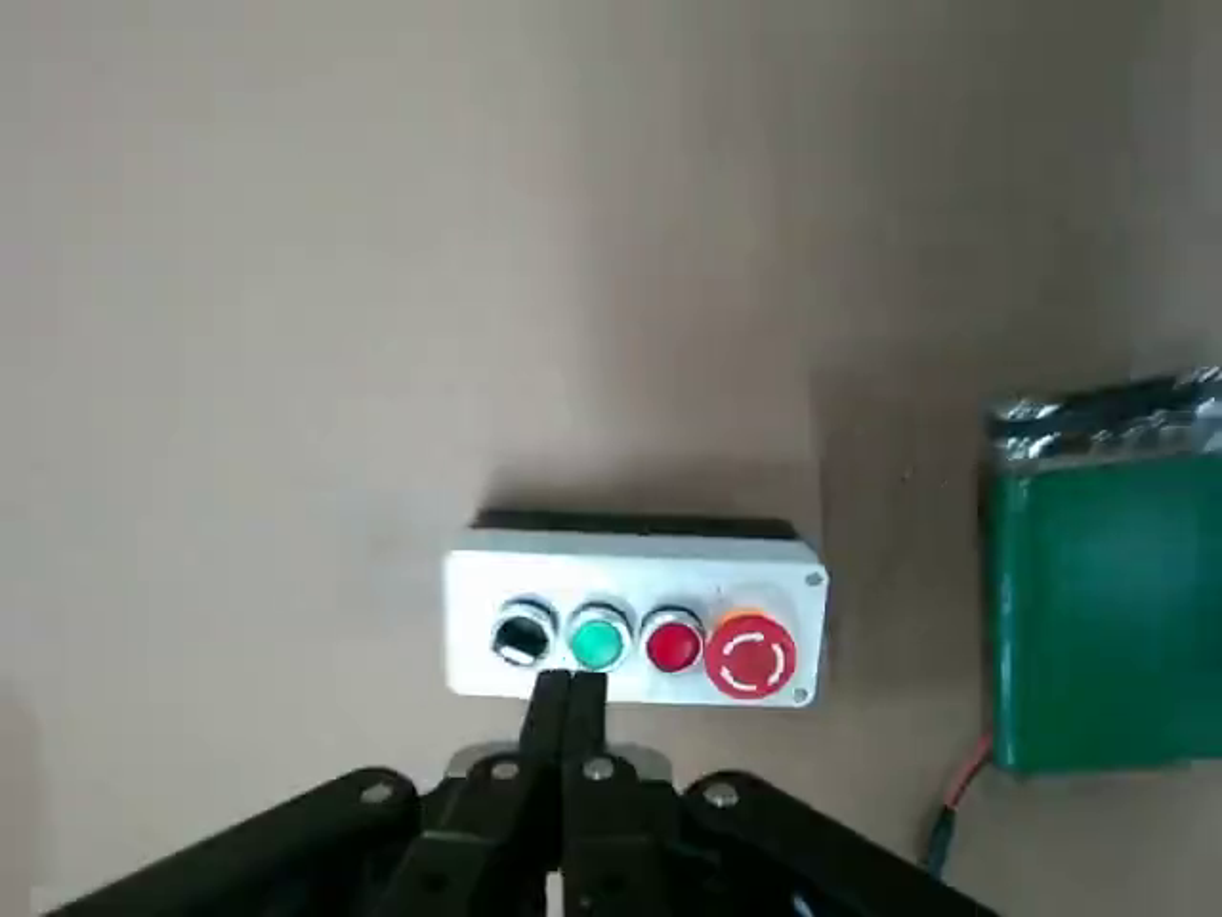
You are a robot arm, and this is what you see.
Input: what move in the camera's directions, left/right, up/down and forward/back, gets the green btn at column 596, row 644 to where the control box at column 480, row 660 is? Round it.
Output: left: 5 cm, then down: 1 cm, then forward: 1 cm
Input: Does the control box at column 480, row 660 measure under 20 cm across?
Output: yes
